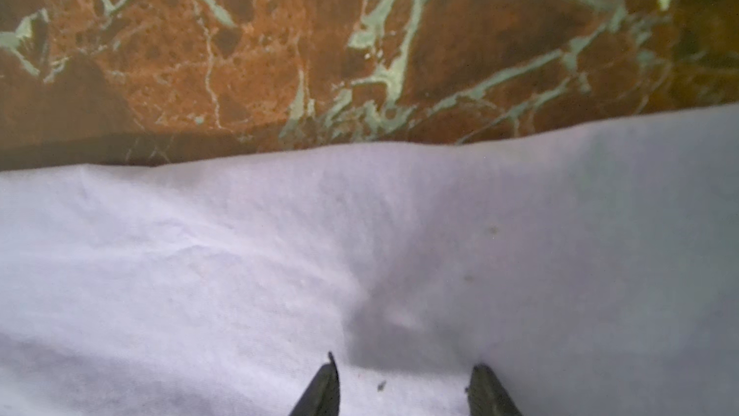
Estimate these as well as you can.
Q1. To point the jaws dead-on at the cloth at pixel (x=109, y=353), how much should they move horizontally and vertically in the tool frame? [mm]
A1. 112 millimetres to the left, 24 millimetres down

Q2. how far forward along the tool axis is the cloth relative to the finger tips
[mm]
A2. 28 millimetres

